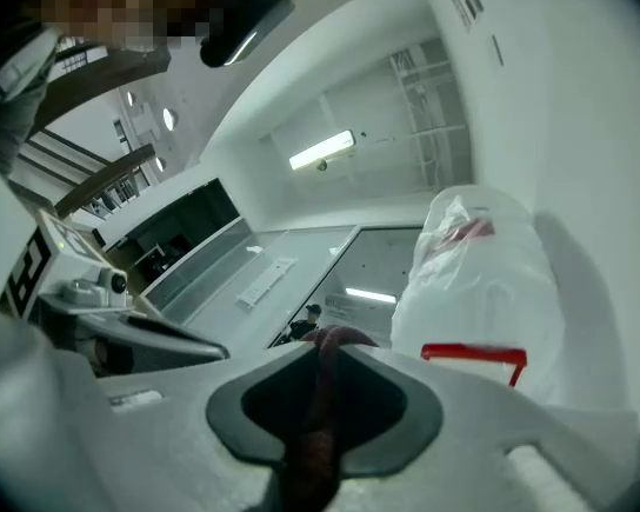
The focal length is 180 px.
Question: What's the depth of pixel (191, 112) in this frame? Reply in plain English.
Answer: Pixel (191, 112) appears at a camera distance of 157.1 cm.

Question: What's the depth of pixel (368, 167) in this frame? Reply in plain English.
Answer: Pixel (368, 167) appears at a camera distance of 254.8 cm.

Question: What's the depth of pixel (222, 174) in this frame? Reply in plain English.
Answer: Pixel (222, 174) appears at a camera distance of 307.3 cm.

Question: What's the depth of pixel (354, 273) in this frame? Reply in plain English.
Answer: Pixel (354, 273) appears at a camera distance of 440.6 cm.

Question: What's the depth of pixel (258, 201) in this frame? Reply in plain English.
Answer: Pixel (258, 201) appears at a camera distance of 363.8 cm.

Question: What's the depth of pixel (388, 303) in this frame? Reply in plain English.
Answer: Pixel (388, 303) appears at a camera distance of 359.6 cm.

